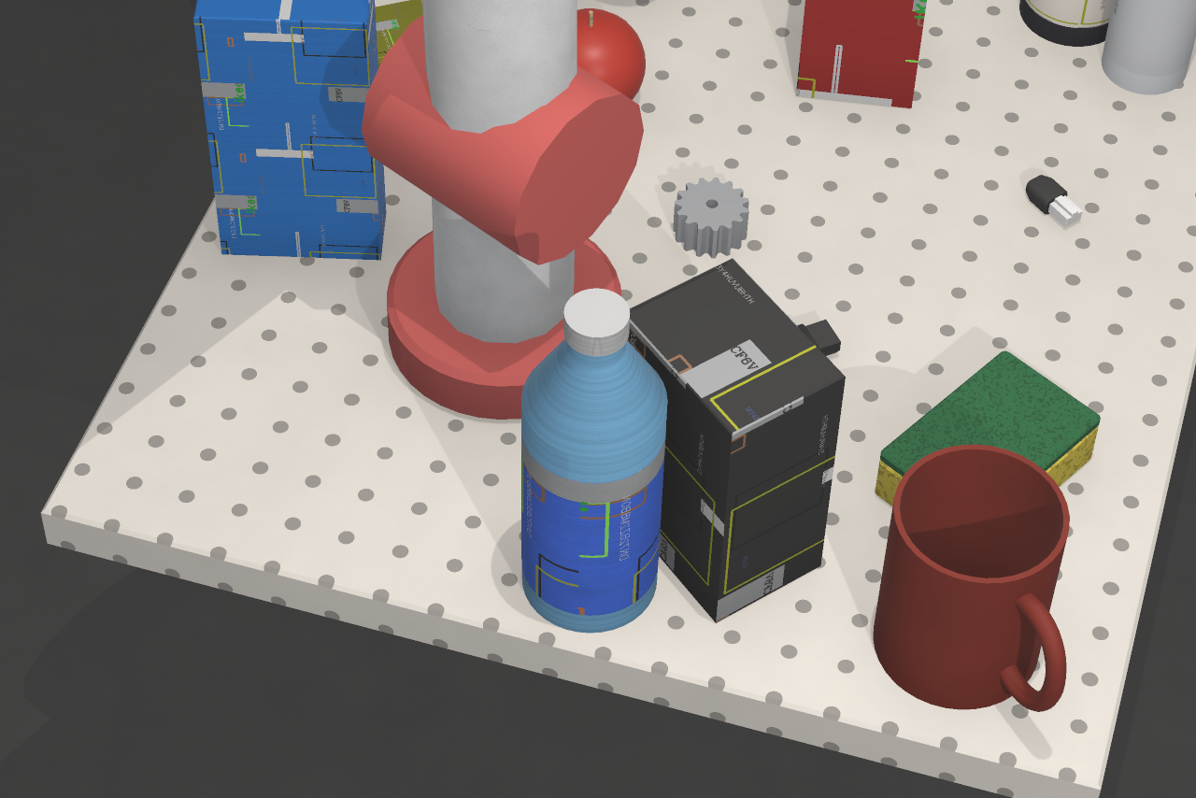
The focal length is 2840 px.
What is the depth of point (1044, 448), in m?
1.46
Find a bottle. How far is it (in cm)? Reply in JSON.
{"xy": [592, 472], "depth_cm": 132.0}
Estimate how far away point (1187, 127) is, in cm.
166.0
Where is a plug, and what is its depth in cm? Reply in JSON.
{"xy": [1052, 200], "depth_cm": 160.4}
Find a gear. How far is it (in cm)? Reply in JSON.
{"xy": [711, 217], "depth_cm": 157.5}
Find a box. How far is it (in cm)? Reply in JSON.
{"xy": [291, 126], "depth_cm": 150.1}
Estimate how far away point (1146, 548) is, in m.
1.46
